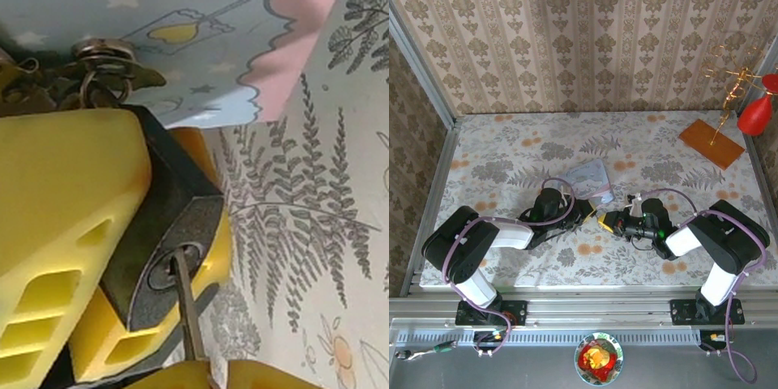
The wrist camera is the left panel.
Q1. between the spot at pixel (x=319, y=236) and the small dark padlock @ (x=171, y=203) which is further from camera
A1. The spot at pixel (x=319, y=236).

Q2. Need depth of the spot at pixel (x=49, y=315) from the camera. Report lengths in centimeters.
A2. 10.3 cm.

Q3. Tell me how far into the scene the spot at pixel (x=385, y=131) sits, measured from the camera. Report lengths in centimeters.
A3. 14.9 cm.

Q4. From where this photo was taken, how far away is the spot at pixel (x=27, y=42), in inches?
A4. 3.9 in.

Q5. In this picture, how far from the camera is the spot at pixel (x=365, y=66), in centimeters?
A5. 15.3 cm.

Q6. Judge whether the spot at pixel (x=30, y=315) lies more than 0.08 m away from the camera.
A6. Yep.

